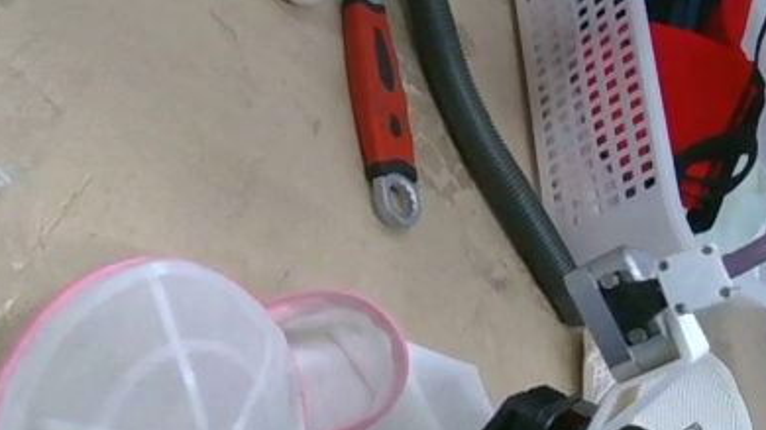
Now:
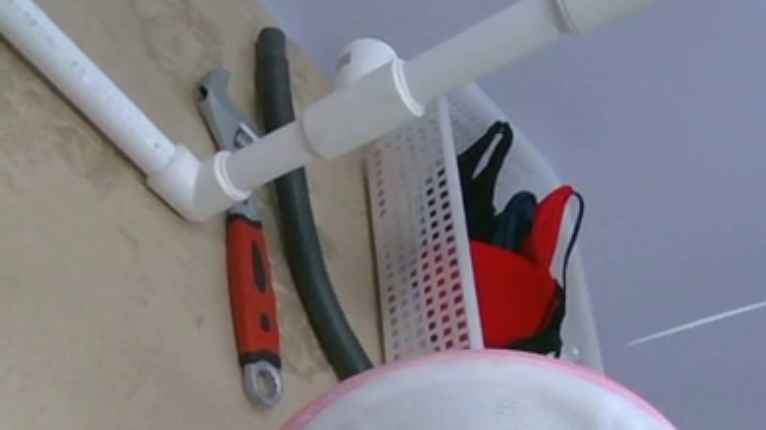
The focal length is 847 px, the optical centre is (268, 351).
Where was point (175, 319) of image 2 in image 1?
[287, 124]
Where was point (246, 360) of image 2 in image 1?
[375, 172]
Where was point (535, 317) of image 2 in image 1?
[726, 109]
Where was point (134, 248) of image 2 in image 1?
[231, 38]
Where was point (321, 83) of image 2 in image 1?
out of view
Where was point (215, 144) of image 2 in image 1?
out of view
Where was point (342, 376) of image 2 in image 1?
[489, 192]
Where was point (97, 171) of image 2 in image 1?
out of view
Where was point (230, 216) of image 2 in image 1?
out of view
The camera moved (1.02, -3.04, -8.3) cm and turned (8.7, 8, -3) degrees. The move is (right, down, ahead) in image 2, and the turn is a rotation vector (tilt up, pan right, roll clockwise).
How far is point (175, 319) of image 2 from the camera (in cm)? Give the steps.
In image 1: (287, 124)
Lens distortion: small
Without the rotation = (287, 124) rotated by (-8.7, -8, 3) degrees = (178, 255)
Shift in y = 255 - 319 = -64 px
Pixels from centre = 255 - 351 = -96 px
Depth = (focal length * move down - pixels from centre * move ahead) / shift = (847 * (-3.04) - (-96) * (-8.3)) / (-64) = (-2574.88 - 796.8) / (-64) = -3371.68 / (-64) = 52.7 cm
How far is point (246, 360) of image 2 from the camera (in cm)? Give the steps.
In image 1: (375, 172)
Lens distortion: small
Without the rotation = (375, 172) rotated by (-8.7, -8, 3) degrees = (261, 307)
Shift in y = 307 - 360 = -53 px
Pixels from centre = 307 - 351 = -44 px
Depth = (focal length * move down - pixels from centre * move ahead) / shift = (847 * (-3.04) - (-44) * (-8.3)) / (-53) = (-2574.88 - 365.2) / (-53) = -2940.08 / (-53) = 55.5 cm
